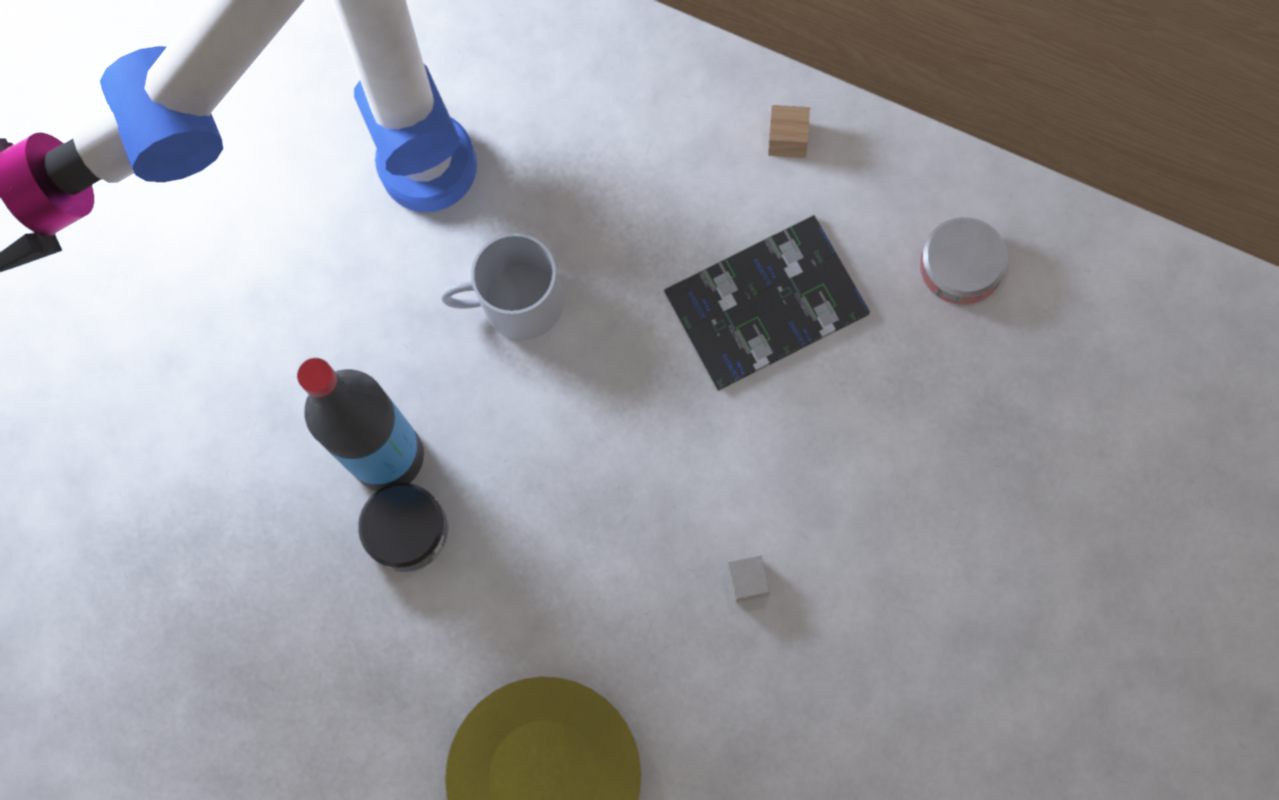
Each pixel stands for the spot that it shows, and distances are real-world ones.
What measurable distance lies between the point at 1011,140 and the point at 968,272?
0.79m

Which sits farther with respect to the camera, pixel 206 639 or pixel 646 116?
pixel 646 116

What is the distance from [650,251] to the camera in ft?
5.57

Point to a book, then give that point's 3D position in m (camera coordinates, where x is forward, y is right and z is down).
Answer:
(766, 302), at (1.666, 0.130, -0.100)

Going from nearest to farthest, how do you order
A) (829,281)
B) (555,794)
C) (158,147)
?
(158,147) < (555,794) < (829,281)

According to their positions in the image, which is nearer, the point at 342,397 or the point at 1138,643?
the point at 342,397

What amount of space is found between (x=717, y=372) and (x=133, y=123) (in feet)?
2.02

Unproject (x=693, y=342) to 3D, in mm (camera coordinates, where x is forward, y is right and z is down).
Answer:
(1659, 55, -58)

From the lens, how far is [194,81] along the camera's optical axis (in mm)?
1327

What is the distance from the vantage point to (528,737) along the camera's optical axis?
5.151ft

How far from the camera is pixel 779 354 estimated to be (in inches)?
64.99

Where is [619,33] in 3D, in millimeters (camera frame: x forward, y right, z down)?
(1763, -22, -396)

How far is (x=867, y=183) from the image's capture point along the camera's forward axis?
5.587 feet

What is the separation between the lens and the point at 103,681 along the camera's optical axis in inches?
63.37

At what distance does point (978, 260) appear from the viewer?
1638 mm

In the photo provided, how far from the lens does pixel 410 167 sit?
161.6cm

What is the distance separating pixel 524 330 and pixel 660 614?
0.32m

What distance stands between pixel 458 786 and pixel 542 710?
0.349 ft
